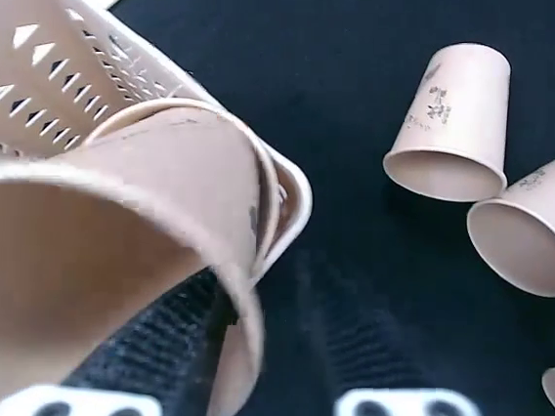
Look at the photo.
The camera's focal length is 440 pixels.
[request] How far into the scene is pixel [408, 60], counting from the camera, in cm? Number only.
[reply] 32.8
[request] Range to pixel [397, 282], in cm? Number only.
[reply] 32.6
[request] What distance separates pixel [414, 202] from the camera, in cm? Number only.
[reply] 33.1
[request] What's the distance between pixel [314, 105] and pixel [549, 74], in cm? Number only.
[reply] 18.1
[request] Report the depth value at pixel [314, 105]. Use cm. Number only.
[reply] 32.2
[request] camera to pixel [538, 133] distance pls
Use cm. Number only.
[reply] 33.1
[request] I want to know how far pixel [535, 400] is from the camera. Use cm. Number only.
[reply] 32.6
